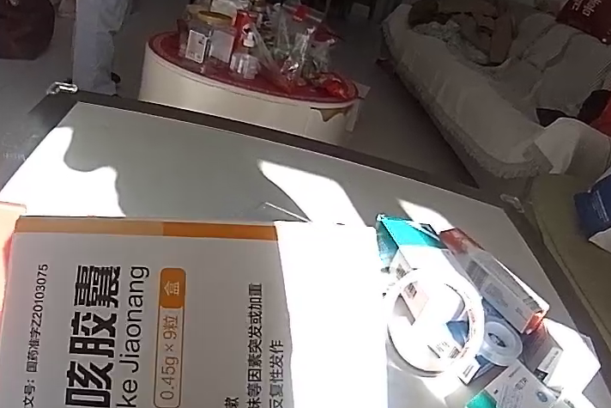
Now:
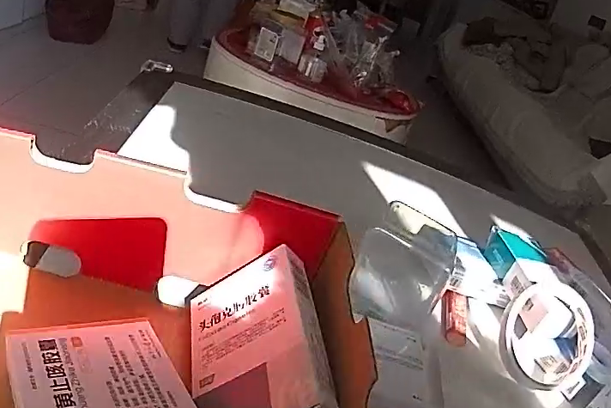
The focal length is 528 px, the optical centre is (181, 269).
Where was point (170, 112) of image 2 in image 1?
[68, 133]
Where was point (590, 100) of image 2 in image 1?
[539, 70]
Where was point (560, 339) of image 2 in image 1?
[453, 323]
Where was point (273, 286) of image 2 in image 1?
hidden
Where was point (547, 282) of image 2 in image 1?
[431, 267]
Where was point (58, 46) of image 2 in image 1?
[2, 64]
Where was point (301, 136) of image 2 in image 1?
[199, 142]
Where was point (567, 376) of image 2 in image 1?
[459, 361]
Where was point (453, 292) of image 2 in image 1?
hidden
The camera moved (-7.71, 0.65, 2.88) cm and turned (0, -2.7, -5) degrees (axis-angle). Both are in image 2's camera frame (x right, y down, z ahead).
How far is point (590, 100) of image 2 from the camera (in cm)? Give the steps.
Same point in image 1: (539, 70)
Lens distortion: too large to triangulate
Depth ≈ 204.8 cm
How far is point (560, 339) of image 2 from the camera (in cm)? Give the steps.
Same point in image 1: (453, 323)
Lens distortion: too large to triangulate
Depth ≈ 35.1 cm
